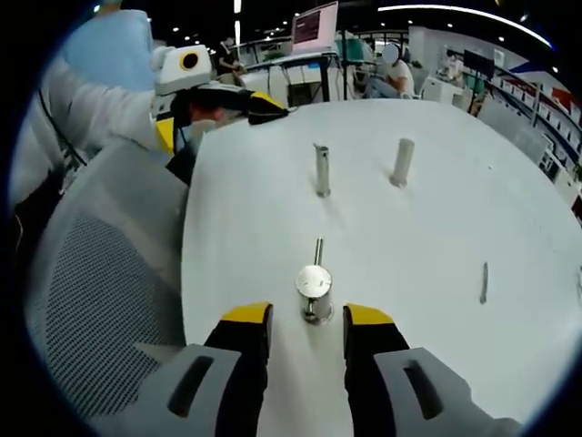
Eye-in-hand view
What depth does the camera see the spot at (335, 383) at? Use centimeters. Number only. 10.4
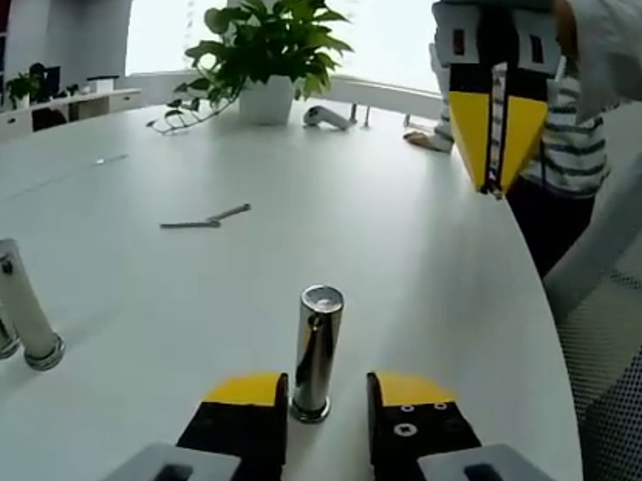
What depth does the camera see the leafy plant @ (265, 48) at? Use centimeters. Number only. 66.1
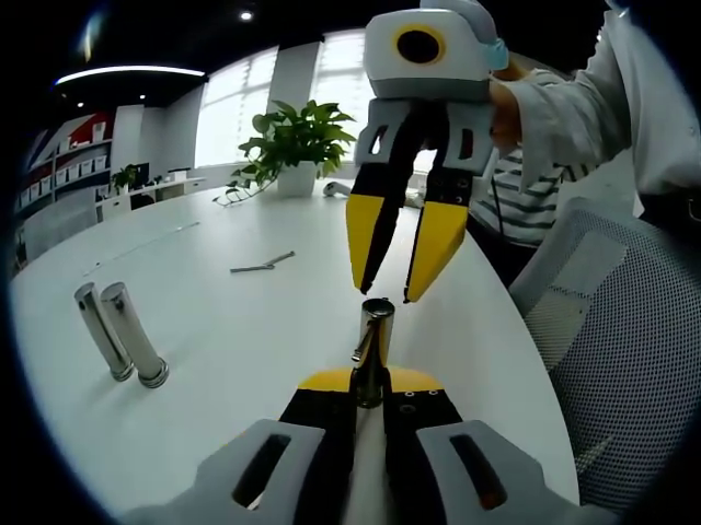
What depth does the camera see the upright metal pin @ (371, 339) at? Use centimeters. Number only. 9.4
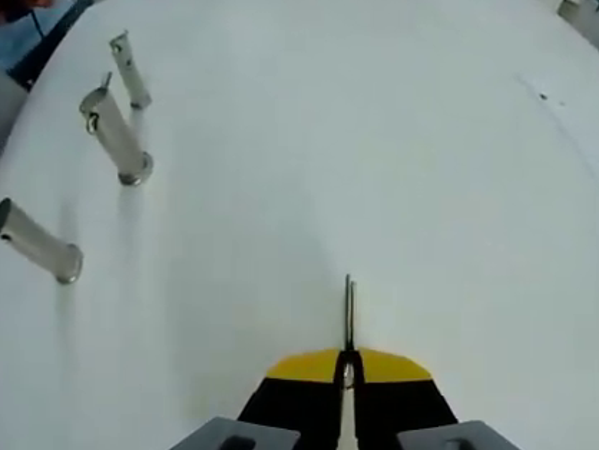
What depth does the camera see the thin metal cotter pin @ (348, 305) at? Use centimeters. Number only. 14.1
